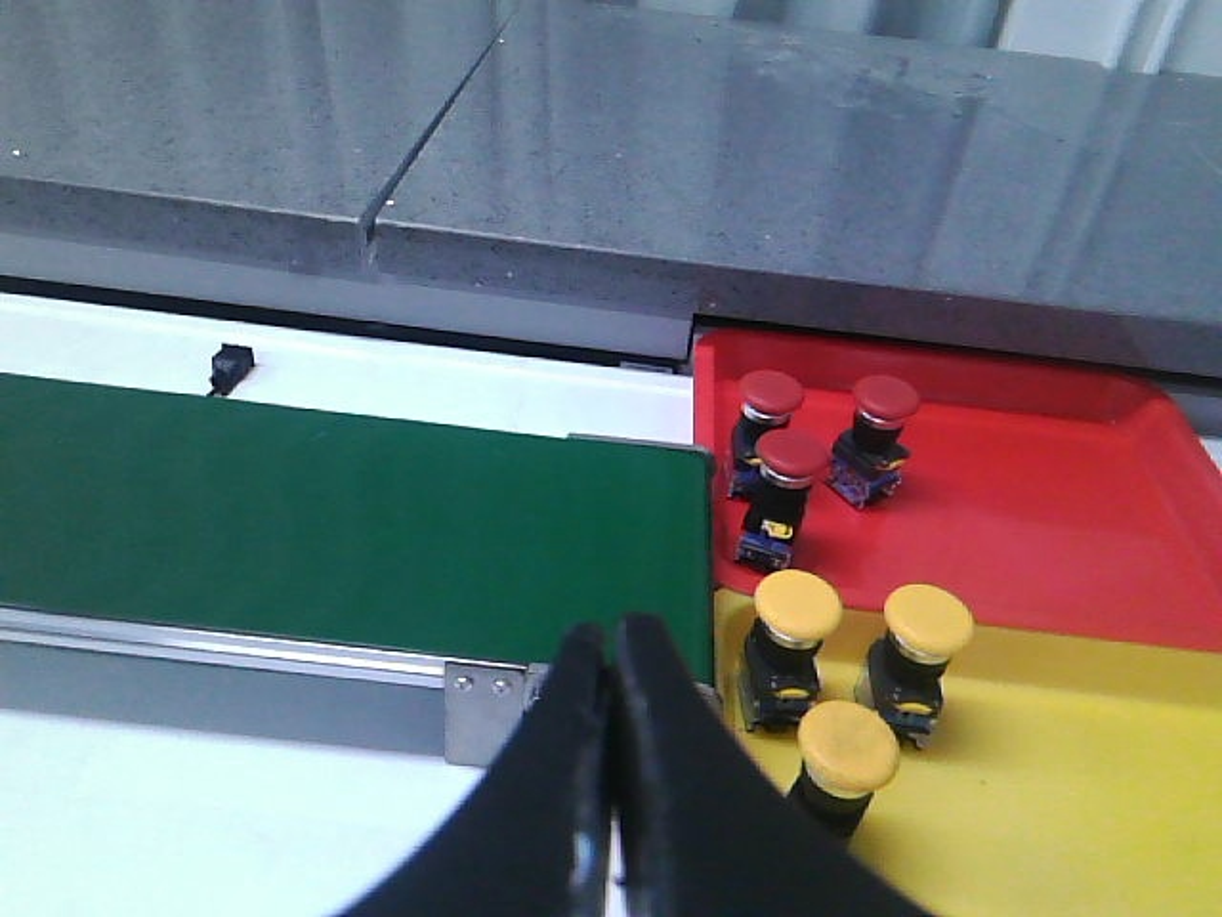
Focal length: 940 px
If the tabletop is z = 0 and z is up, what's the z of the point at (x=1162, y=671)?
Relative to the tabletop, the height of the point at (x=1162, y=671) is 2.4 cm.
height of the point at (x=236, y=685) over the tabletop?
Relative to the tabletop, the height of the point at (x=236, y=685) is 1.7 cm.
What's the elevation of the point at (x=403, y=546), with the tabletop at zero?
Relative to the tabletop, the height of the point at (x=403, y=546) is 7.0 cm.
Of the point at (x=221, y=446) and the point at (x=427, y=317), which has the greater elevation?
The one that's higher is the point at (x=221, y=446).
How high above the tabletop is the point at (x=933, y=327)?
The point at (x=933, y=327) is 6.8 cm above the tabletop.
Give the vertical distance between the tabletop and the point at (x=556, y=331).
Measured up from the tabletop, the point at (x=556, y=331) is at 2.0 cm.
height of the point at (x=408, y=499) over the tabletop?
The point at (x=408, y=499) is 7.1 cm above the tabletop.
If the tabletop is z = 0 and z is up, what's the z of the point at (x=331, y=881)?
The point at (x=331, y=881) is 0.0 cm above the tabletop.
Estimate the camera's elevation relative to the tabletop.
The camera is 38.3 cm above the tabletop.
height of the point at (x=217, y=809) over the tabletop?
Measured up from the tabletop, the point at (x=217, y=809) is at 0.0 cm.
